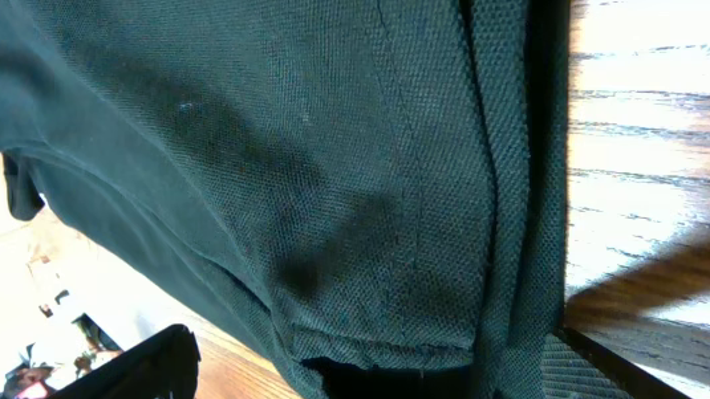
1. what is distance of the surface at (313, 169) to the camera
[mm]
It's 108 millimetres away.
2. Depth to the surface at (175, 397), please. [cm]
8.7 centimetres, roughly.
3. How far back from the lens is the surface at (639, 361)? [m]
About 0.091 metres from the camera.
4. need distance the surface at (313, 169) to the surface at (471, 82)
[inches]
Close to 1.9 inches.
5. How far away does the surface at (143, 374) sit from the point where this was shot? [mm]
Maybe 75 millimetres.
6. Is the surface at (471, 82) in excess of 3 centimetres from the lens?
yes
